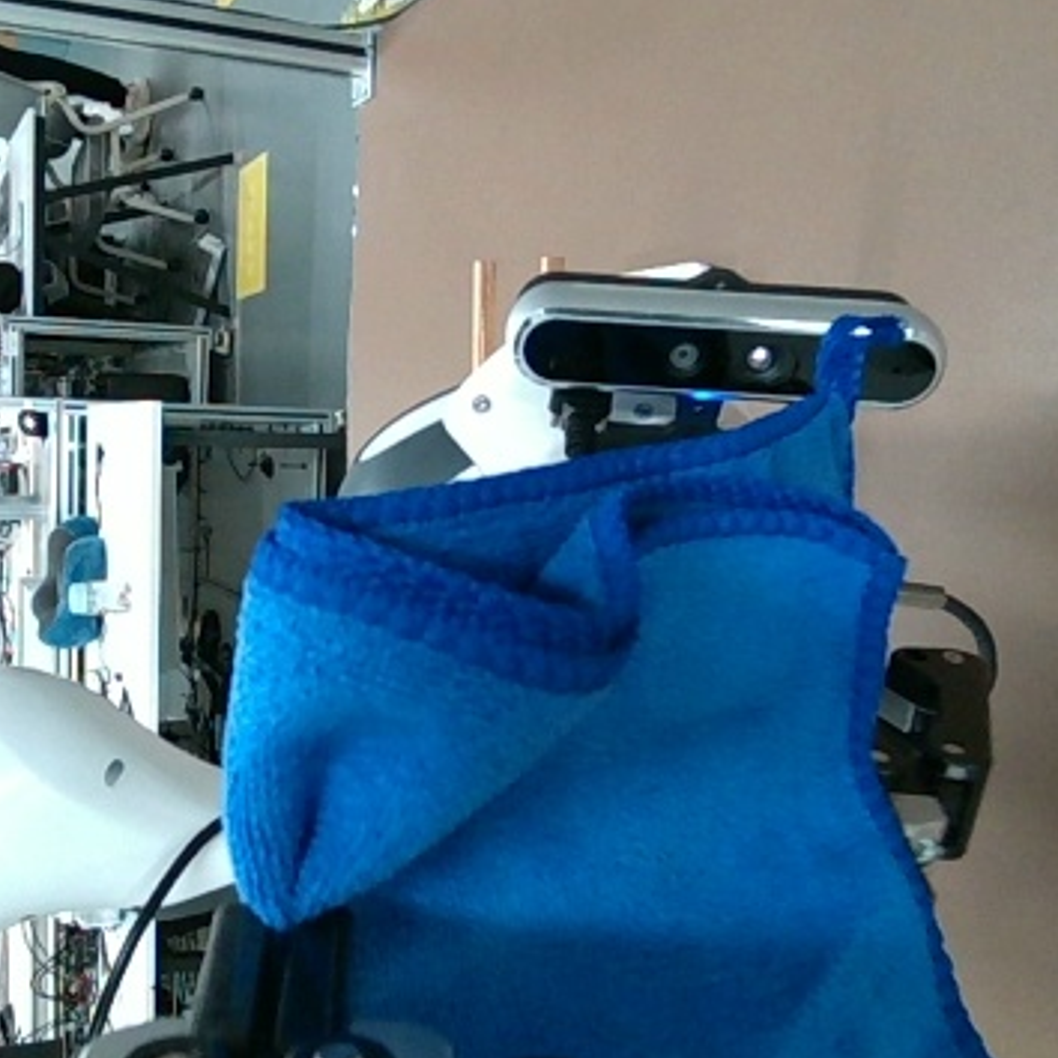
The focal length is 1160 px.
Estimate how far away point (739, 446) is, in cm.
15.3
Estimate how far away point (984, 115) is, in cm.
56.8
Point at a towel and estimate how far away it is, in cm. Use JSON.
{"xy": [554, 709], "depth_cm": 13.1}
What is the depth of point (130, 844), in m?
0.425
